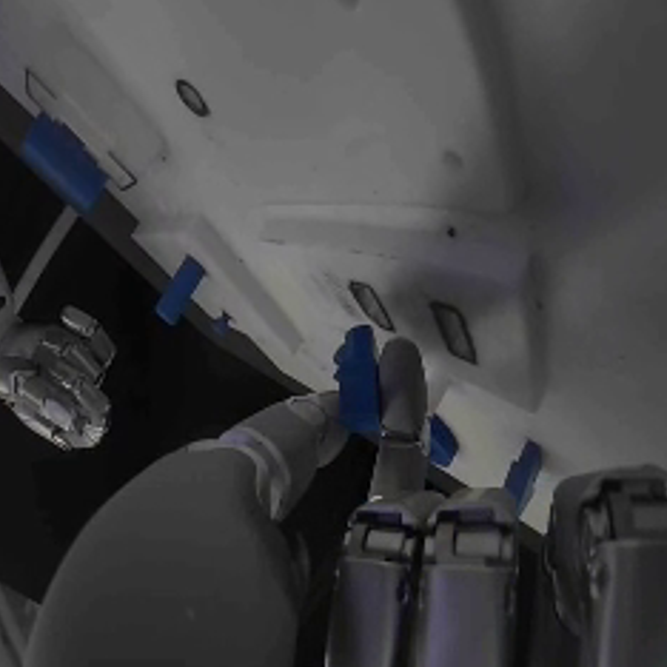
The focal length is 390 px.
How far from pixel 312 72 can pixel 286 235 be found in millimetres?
79

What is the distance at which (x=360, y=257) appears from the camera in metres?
0.123

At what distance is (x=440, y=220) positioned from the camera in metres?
0.101

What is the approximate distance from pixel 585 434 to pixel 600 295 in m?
0.057

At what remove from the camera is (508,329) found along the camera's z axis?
0.318 ft

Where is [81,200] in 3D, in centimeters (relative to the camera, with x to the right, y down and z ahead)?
(-16.2, -7.8, 22.5)

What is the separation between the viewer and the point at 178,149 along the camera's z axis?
0.549ft

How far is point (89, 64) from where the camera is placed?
0.140 meters

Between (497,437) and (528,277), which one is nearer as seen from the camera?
(528,277)

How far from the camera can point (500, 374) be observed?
0.378ft

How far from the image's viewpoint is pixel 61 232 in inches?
38.48

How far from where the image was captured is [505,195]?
0.227 ft

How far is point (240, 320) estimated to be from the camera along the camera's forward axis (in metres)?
0.297

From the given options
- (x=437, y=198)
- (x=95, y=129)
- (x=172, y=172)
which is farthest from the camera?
(x=172, y=172)

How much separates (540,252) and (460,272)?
0.80 inches

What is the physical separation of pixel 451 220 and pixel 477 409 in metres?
0.090

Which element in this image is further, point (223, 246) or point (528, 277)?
point (223, 246)

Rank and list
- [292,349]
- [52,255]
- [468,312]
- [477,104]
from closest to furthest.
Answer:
[477,104] → [468,312] → [292,349] → [52,255]

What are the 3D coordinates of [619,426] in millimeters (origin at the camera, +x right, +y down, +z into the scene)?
(86, 17, 97)

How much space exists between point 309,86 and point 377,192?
0.026m

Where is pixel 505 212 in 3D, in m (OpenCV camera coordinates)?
(0.033, -0.020, 0.072)

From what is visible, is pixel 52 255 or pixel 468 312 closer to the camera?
pixel 468 312

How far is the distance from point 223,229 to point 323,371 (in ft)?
0.431
